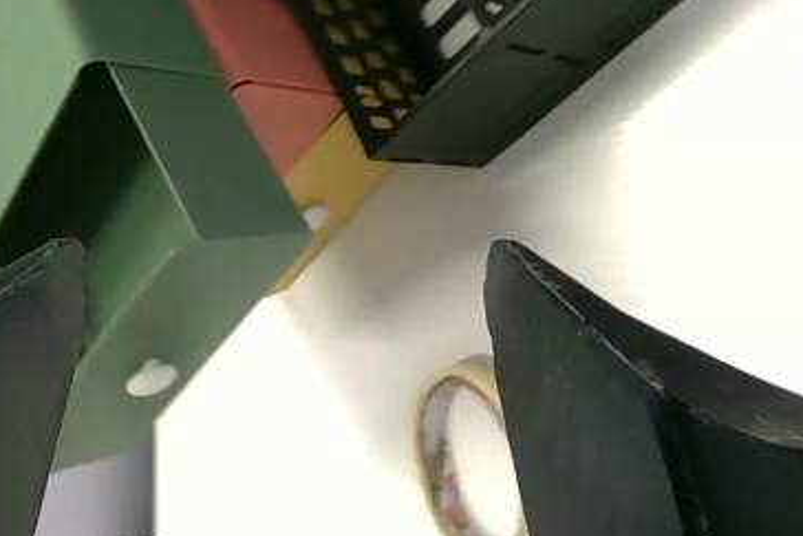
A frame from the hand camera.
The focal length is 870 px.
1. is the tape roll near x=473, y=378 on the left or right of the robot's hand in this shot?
right
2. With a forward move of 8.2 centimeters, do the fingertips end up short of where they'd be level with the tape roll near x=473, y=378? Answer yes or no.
yes
